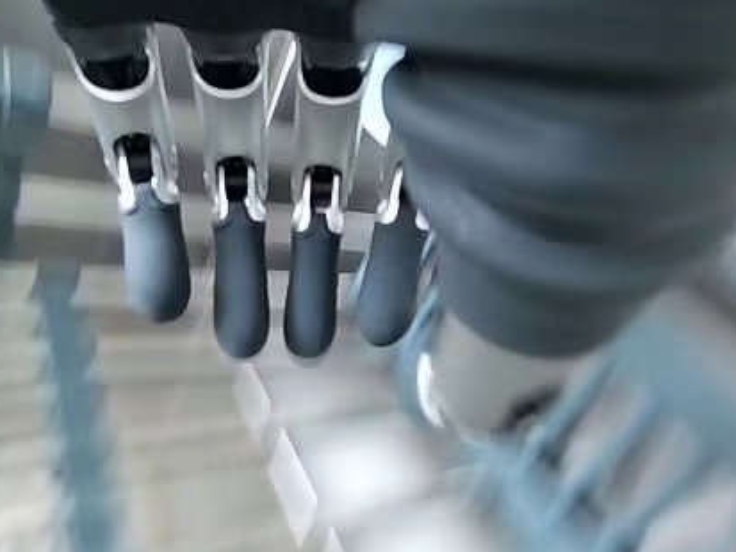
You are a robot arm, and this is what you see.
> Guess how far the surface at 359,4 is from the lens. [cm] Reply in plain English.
The surface at 359,4 sits 6.5 centimeters from the camera.
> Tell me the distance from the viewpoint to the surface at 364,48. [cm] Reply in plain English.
The estimated depth of the surface at 364,48 from the camera is 12.3 centimeters.
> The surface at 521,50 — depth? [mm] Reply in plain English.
From the lens, the surface at 521,50 is about 55 millimeters away.
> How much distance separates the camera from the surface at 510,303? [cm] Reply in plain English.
Seen from the camera, the surface at 510,303 lies at a depth of 6.8 centimeters.
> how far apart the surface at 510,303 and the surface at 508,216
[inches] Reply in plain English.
The Euclidean distance from the surface at 510,303 to the surface at 508,216 measures 0.4 inches.
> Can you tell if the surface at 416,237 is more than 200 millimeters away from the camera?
No.
